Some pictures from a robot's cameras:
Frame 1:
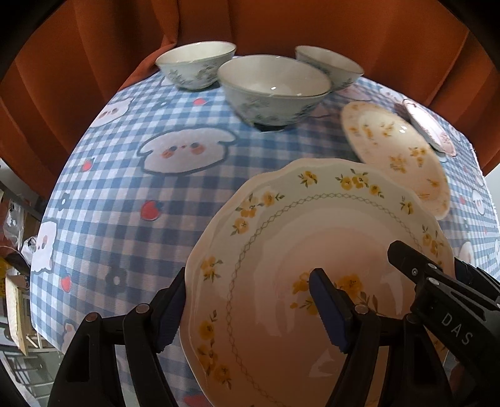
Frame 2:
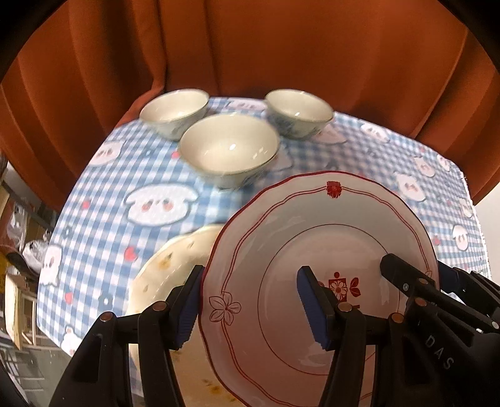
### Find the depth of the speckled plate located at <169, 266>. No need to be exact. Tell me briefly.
The depth is 17 cm.

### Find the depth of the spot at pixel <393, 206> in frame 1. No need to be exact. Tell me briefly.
13 cm from the camera.

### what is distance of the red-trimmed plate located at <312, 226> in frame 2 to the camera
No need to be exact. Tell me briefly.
Roughly 13 cm from the viewpoint.

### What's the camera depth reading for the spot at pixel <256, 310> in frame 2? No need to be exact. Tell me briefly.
About 11 cm.

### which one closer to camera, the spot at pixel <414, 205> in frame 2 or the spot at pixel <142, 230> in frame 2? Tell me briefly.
Closer: the spot at pixel <142, 230> in frame 2

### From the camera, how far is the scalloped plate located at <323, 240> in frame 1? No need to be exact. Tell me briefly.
14 cm, roughly.

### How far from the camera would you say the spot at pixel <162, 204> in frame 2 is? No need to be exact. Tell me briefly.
The camera is 26 cm from the spot at pixel <162, 204> in frame 2.

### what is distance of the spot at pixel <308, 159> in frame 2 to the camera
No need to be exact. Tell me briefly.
Estimated at 32 cm.

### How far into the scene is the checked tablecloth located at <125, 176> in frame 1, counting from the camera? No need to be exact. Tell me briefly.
19 cm or so.

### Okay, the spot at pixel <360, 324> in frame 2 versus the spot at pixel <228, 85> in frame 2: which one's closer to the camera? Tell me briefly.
It looks like the spot at pixel <360, 324> in frame 2 is nearer.

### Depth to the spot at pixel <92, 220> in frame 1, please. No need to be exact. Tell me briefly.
Roughly 16 cm from the viewpoint.

